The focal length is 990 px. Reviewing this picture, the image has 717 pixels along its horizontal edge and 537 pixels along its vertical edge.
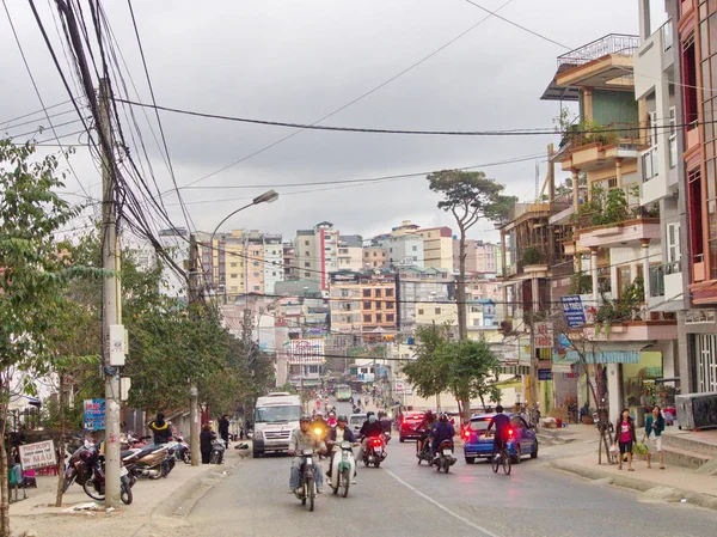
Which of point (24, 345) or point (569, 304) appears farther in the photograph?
point (569, 304)

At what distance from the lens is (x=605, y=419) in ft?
91.8

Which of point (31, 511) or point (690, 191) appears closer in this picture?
point (31, 511)

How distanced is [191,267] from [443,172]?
148 ft

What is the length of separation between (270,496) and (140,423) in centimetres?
2437

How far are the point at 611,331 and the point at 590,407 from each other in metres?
10.6

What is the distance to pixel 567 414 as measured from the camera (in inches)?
2094

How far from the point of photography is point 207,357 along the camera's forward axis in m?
30.5

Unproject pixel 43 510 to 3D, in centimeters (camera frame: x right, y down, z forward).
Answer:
(-578, 443, 1819)

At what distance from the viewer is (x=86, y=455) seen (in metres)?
19.8

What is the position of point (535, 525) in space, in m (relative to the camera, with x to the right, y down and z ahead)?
(2.62, 3.79, 14.62)

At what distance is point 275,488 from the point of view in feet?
77.5

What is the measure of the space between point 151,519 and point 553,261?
151 ft

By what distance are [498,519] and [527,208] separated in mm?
46776

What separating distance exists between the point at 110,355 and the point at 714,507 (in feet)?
35.4

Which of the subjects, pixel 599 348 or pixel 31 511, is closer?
pixel 31 511

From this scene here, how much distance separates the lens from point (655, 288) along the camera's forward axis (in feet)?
121

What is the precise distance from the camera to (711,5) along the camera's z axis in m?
27.1

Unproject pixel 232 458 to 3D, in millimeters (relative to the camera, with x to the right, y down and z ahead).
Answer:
(-5194, 7828, 40812)

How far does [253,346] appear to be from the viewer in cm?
7781

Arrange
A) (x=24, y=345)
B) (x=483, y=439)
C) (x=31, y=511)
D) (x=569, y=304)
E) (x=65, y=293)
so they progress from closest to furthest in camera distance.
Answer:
(x=24, y=345) < (x=31, y=511) < (x=65, y=293) < (x=483, y=439) < (x=569, y=304)

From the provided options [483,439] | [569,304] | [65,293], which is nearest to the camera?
[65,293]

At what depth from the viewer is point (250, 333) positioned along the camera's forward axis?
75.1 meters
